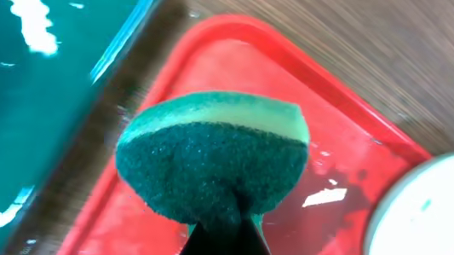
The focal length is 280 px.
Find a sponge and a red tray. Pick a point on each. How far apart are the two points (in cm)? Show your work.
Sponge: pixel (212, 147), depth ≈ 7.5 cm
Red tray: pixel (232, 55), depth ≈ 20.7 cm
Gap across the image ≈ 6.2 cm
Depth gap = 20.7 - 7.5 = 13.2 cm
Total distance = √(gap across the image² + depth gap²) = √(6.2² + 13.2²) = 14.6 cm
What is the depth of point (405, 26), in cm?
25.0
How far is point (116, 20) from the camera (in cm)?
18.0
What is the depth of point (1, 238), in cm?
18.5
